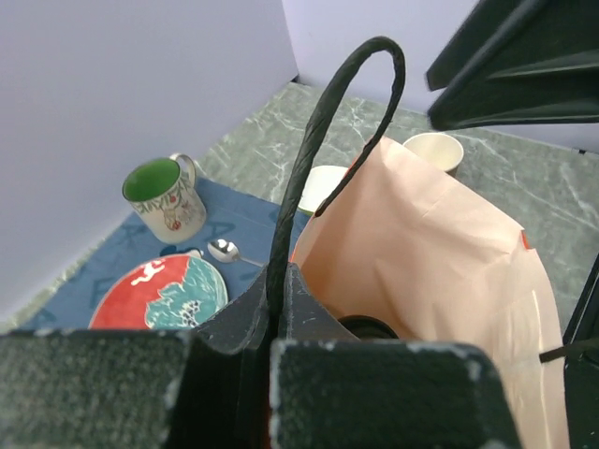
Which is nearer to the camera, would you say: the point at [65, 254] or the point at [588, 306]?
Pretty sure it's the point at [588, 306].
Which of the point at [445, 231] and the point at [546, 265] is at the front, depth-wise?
The closer one is the point at [445, 231].
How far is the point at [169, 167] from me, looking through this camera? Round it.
Approximately 62 cm.
